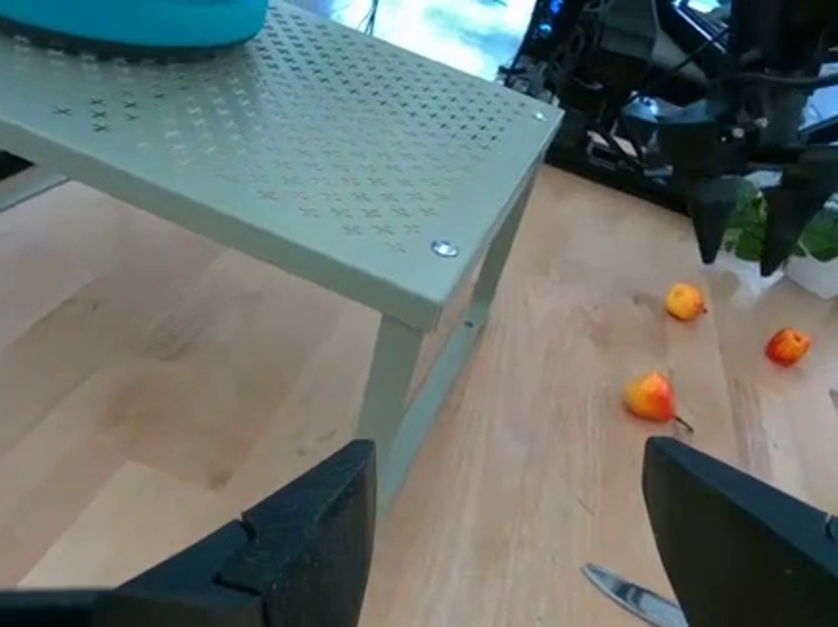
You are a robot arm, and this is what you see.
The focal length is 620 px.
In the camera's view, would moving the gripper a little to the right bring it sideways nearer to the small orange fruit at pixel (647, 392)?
yes
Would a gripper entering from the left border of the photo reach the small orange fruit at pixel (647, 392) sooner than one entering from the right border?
no
